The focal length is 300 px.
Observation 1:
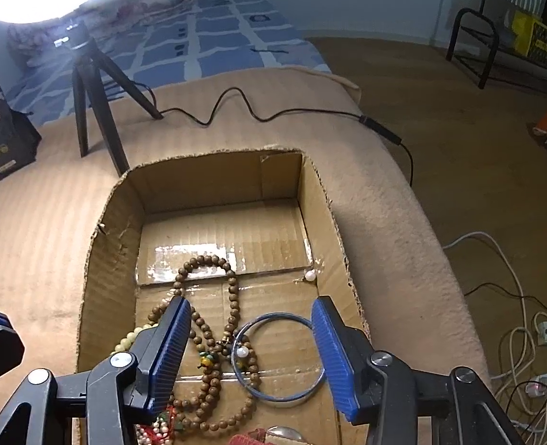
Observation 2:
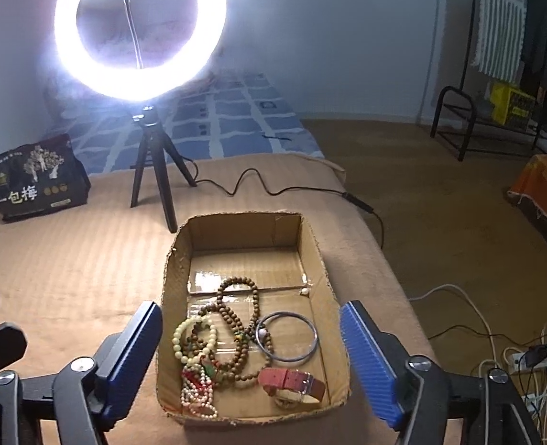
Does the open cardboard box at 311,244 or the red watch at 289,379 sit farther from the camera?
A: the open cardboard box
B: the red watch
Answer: A: the open cardboard box
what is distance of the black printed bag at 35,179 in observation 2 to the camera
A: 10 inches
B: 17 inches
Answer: B: 17 inches
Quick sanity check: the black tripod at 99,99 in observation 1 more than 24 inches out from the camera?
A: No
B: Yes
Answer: A: No
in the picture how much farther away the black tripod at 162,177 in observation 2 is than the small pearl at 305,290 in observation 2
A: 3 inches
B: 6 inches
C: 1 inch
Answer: A: 3 inches
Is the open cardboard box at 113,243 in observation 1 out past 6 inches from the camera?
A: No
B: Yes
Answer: B: Yes
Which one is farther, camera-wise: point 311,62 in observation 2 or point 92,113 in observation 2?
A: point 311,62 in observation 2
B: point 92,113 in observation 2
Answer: A: point 311,62 in observation 2
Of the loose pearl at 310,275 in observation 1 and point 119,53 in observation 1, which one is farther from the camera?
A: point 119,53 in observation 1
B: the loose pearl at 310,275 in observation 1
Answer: A: point 119,53 in observation 1
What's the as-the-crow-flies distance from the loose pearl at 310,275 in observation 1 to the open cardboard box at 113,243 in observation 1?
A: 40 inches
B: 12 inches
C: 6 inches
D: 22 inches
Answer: C: 6 inches
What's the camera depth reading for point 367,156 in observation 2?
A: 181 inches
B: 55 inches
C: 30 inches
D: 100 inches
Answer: B: 55 inches
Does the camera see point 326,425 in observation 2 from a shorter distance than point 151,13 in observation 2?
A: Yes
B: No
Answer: A: Yes
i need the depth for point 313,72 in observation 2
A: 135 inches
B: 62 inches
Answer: B: 62 inches
